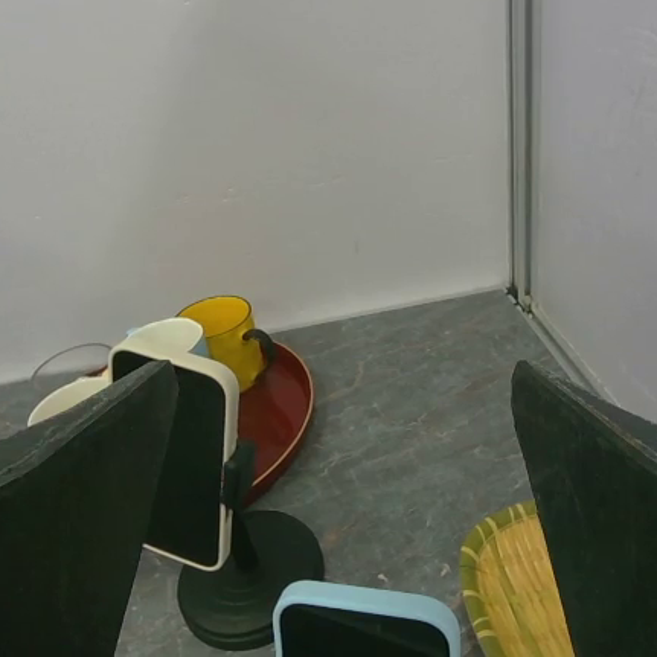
- Can you tell which is nearer the fingertips, the light blue-cased phone or the woven bamboo dish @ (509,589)?
- the light blue-cased phone
- L/R offset to the small black folding stand @ (227,602) from the tips? A rough figure will do.
- 9 centimetres left
